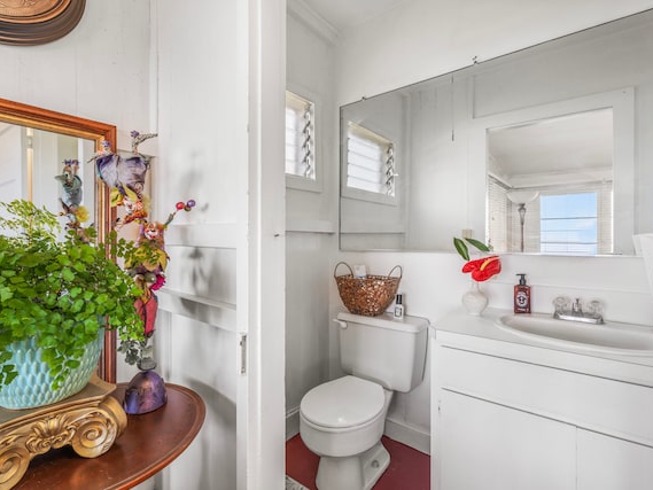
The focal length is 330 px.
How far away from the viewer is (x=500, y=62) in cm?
162

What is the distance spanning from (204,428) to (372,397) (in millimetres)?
829

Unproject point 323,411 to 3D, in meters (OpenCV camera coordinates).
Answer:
(-0.02, 0.76, 1.49)

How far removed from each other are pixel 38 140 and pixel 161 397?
91cm

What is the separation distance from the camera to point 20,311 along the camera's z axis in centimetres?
55

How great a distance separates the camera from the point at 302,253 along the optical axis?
2020 mm

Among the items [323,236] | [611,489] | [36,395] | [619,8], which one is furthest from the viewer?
[323,236]

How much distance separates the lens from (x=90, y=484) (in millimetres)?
640

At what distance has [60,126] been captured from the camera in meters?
1.10

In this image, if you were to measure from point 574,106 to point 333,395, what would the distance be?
1752 mm

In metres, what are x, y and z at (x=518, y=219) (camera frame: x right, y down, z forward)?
(0.93, -0.12, 1.57)

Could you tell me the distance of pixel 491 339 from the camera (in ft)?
3.96

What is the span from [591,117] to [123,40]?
195 cm

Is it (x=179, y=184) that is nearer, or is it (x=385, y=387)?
(x=179, y=184)

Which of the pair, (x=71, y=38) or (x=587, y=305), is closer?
(x=71, y=38)

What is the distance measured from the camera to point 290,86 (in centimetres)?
194

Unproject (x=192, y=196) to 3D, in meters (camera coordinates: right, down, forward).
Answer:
(-0.48, -0.17, 1.18)

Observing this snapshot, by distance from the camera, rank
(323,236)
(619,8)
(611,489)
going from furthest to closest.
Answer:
(323,236) > (619,8) > (611,489)

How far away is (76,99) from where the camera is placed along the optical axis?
1150 mm

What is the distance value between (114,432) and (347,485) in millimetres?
1190

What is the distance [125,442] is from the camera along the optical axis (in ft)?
2.58

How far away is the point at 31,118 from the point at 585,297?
219cm

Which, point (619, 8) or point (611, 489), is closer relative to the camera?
point (611, 489)
